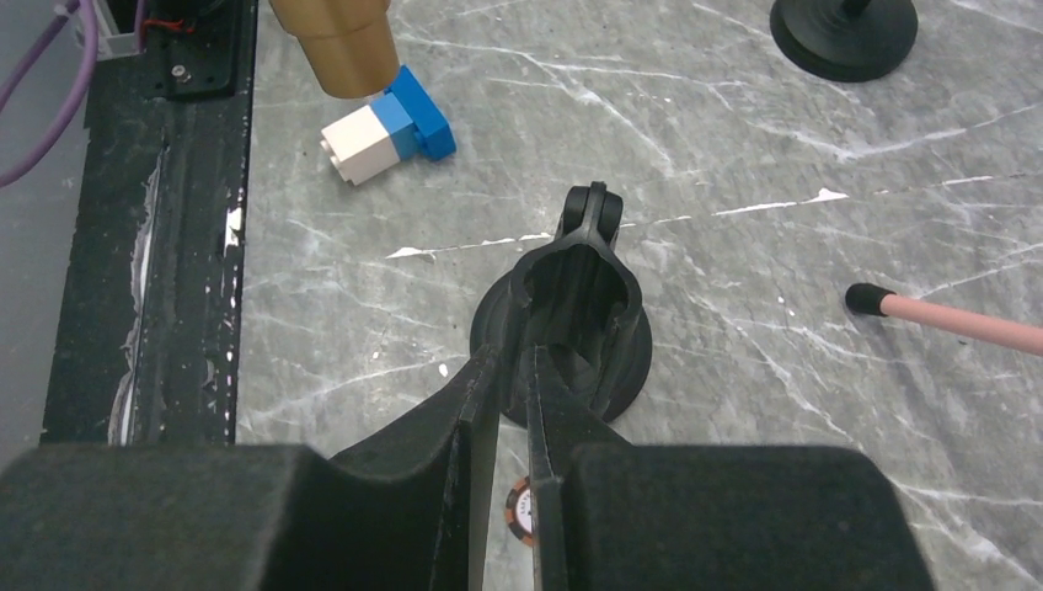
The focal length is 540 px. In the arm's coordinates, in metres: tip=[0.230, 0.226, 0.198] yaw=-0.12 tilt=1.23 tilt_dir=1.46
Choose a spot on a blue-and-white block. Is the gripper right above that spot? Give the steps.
Blue-and-white block: at (396, 128)
Going straight down, the gripper lands at: (529, 433)
Gap right in the image ≈ -0.092 m
Gap up in the image ≈ 0.200 m
Image right, in the arm's axes = (cos(yaw), sin(yaw)) = (cos(-0.12), sin(-0.12)) = (0.993, -0.120)
Image up, in the arm's axes = (-sin(yaw), cos(yaw)) = (0.120, 0.993)
Move = gap right × image right + gap up × image up = -0.092 × (0.993, -0.120) + 0.200 × (0.120, 0.993) = (-0.067, 0.210) m
Goal = tip + move = (0.230, 0.226) + (-0.067, 0.210) = (0.163, 0.436) m
Length of the move = √((-0.067)² + 0.210²) = 0.220 m
Lined up (within 0.02 m)? 0.220 ≥ 0.02, so no
